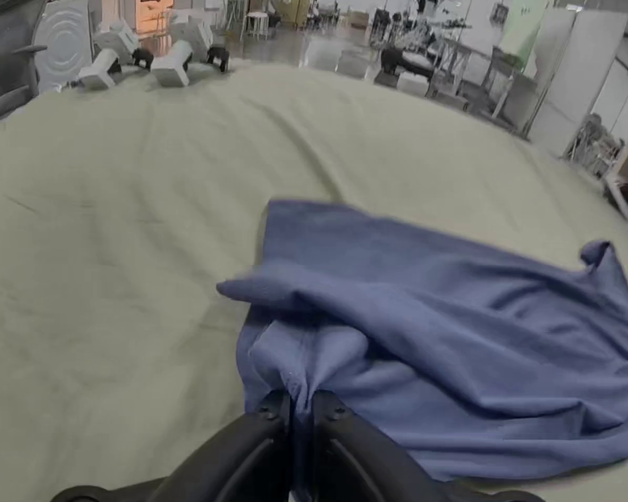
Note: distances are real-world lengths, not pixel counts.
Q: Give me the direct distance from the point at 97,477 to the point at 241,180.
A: around 29.6 centimetres
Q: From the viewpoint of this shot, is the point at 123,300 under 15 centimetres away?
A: nope
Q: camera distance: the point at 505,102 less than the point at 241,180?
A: nope
